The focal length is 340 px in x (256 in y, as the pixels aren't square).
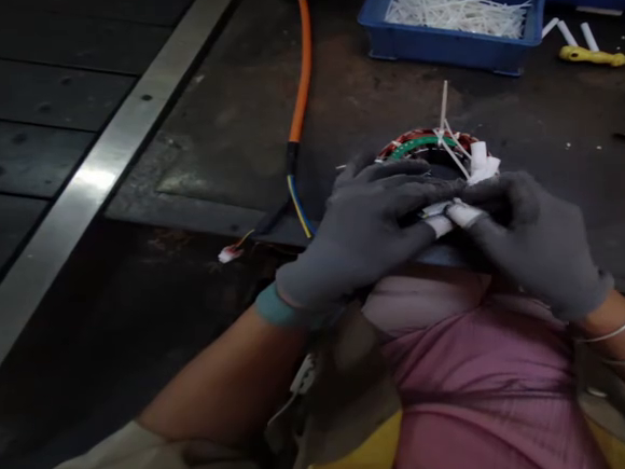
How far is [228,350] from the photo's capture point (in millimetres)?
284

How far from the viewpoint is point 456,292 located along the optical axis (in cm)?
41.0

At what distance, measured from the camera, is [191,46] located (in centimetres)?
44.4

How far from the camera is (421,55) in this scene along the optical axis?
34.0cm

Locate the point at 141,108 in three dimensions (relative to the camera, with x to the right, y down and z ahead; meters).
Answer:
(-0.181, -0.190, 0.447)

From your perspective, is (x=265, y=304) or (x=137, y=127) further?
(x=137, y=127)

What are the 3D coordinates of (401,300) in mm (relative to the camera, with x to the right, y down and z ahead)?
(112, 113, 443)

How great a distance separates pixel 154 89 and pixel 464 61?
357 millimetres

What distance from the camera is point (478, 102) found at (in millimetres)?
331

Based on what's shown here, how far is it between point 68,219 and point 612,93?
0.61 meters

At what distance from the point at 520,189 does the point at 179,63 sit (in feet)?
1.45

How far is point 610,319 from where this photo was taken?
195mm

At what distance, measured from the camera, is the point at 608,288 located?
195 millimetres

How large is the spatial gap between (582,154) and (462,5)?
275 millimetres

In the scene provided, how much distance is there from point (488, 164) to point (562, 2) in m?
0.35

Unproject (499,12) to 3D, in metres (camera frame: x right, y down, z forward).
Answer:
(0.211, -0.358, 0.320)

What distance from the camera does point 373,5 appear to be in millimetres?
327

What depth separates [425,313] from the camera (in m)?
0.42

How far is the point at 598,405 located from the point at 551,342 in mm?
140
